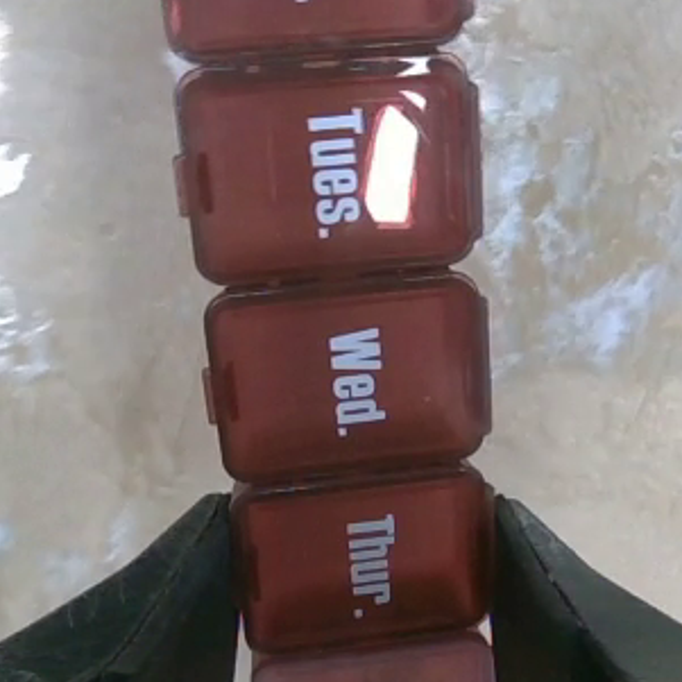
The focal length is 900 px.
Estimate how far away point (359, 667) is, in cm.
13.9
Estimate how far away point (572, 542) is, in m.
0.216
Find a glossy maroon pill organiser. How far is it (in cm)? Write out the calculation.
Location: (316, 171)
Opposite edges: (177, 180), (476, 163)
Size in pixels = sqrt((476 - 177)**2 + (180 - 163)**2) = 299 px
Real size ~ 4.0 cm
Distance from the camera = focal length * real size / size in pixels = 900 * 4.0 / 299 = 12.0 cm
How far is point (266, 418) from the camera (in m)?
0.126
